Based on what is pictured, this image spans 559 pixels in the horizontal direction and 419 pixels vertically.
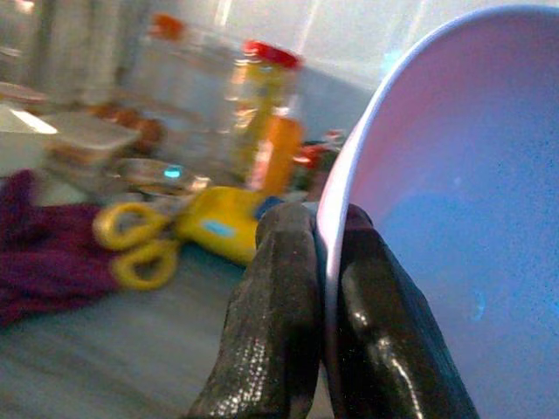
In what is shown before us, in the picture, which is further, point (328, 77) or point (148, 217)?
point (328, 77)

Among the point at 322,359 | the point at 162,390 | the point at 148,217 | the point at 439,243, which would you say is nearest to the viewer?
the point at 322,359

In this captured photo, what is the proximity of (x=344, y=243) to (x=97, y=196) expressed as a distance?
361 mm

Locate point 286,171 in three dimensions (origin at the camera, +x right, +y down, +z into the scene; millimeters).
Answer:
(12, -43, 490)

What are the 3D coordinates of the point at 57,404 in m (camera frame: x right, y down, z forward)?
(-0.112, 0.104, 0.181)

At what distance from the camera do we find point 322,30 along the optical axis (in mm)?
648

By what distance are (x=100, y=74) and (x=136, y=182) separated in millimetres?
534

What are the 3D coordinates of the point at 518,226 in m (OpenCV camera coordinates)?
(0.096, 0.010, 0.139)

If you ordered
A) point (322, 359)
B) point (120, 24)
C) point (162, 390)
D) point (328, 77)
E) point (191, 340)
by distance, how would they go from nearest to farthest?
point (322, 359) → point (162, 390) → point (191, 340) → point (328, 77) → point (120, 24)

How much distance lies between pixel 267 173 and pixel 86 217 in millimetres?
245

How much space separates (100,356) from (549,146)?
0.253 m

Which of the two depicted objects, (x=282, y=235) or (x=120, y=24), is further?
(x=120, y=24)

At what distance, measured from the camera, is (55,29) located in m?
0.873

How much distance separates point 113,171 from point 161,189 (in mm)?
65

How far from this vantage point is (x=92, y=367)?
0.679ft

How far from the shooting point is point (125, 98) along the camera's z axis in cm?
70.8

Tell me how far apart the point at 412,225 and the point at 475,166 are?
0.034 metres

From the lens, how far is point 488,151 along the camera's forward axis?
133 mm

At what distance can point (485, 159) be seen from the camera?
13.3 centimetres

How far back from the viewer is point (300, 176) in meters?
0.530

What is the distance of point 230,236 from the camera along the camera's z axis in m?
0.331

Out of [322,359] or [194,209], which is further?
[194,209]

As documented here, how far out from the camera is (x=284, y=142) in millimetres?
477
